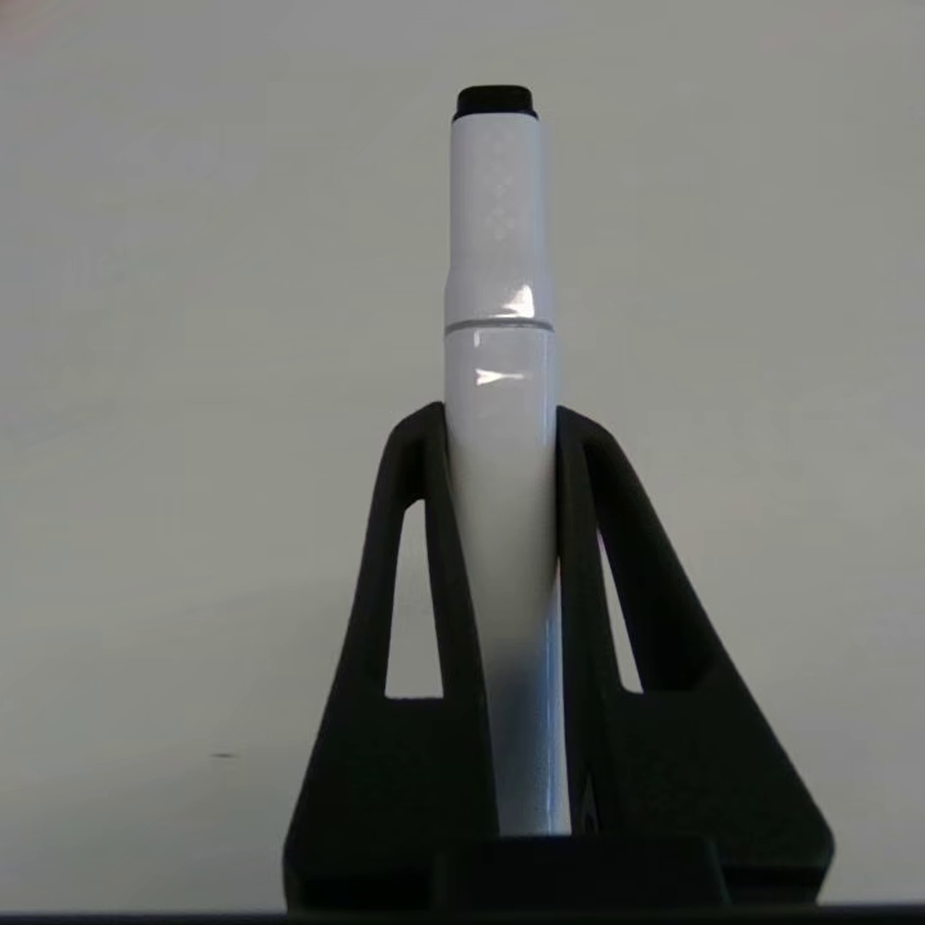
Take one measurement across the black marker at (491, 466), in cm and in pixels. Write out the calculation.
Real size ≈ 1.4 cm
Edge pixels: (449, 468), (554, 465)
Apparent size = √((554 − 449)² + (468 − 465)²) = 105 px
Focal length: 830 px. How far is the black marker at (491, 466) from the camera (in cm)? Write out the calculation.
Distance = focal length × real size ÷ apparent size = 830 × 1.4 ÷ 105 = 11.1 cm
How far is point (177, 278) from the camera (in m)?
0.20
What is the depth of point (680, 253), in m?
0.22
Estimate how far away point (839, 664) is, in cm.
19.0
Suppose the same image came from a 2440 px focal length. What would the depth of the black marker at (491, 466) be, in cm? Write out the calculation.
Distance = focal length × real size ÷ apparent size = 2440 × 1.4 ÷ 105 = 32.5 cm
